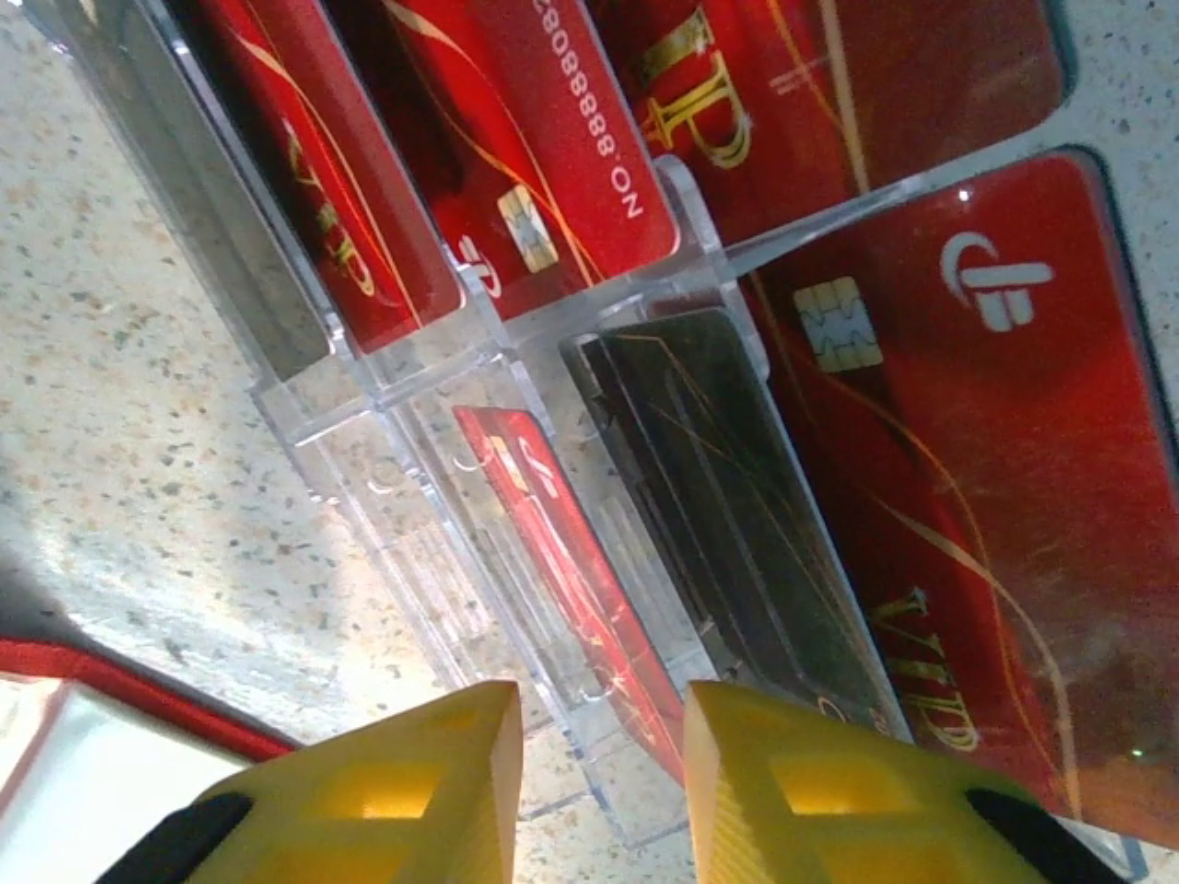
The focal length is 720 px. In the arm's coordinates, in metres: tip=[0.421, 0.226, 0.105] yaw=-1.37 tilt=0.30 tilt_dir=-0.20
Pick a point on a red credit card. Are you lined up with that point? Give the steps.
Red credit card: pixel (964, 385)
Spot straight below the gripper: (557, 522)
Offset right in the image: about 0.037 m
Offset up in the image: about 0.043 m
Image right, in the arm's axes = (cos(yaw), sin(yaw)) = (cos(-1.37), sin(-1.37)) = (0.199, -0.980)
Image up, in the arm's axes = (-sin(yaw), cos(yaw)) = (0.980, 0.199)
Move = offset right * image right + offset up * image up = 0.037 * (0.199, -0.980) + 0.043 * (0.980, 0.199) = (0.050, -0.028) m
Goal = tip + move = (0.421, 0.226) + (0.050, -0.028) = (0.471, 0.198) m
Length of the move = sqrt(0.050^2 + (-0.028)^2) = 0.057 m
Lined up (within 0.02 m)? 0.057 >= 0.02, so no
